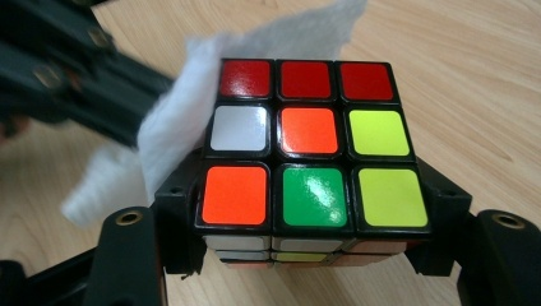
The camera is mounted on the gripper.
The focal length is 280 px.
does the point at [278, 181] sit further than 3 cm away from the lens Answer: yes
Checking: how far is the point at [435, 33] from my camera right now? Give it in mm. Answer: 248
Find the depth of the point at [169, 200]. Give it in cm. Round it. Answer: 6
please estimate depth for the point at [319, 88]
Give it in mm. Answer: 73
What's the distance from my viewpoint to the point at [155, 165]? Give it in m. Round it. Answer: 0.08
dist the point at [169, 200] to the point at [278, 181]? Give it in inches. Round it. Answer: 1
